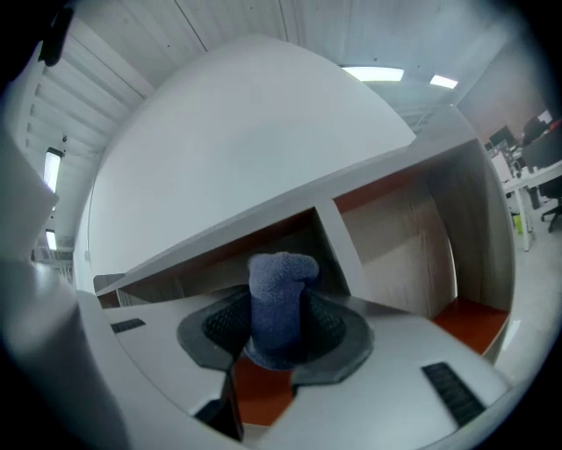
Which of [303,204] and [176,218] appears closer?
[303,204]

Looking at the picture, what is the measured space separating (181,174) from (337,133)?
37.6cm

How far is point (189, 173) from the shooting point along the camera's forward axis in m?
0.278

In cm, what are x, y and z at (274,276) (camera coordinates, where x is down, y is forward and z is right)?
(3.5, 8.1, -0.3)

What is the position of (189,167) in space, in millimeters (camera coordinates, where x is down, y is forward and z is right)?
(-135, 281, -226)

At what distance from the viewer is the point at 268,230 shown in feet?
0.311

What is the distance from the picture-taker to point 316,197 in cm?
7.6

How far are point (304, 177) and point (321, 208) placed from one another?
166 mm

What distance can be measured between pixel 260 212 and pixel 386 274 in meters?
0.230

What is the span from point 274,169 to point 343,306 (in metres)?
0.230

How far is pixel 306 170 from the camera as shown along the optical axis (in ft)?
0.737

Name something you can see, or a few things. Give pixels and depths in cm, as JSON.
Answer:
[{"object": "cloth", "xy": [281, 285], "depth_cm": 8.1}, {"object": "shelf", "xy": [352, 255], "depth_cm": 6.8}]

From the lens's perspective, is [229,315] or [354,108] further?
[354,108]

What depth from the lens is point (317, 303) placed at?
0.076 m

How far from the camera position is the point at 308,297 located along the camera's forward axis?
0.281 feet

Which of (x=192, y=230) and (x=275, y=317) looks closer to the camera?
(x=275, y=317)

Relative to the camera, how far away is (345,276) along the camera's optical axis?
0.067 m

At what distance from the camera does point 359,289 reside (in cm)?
6.4
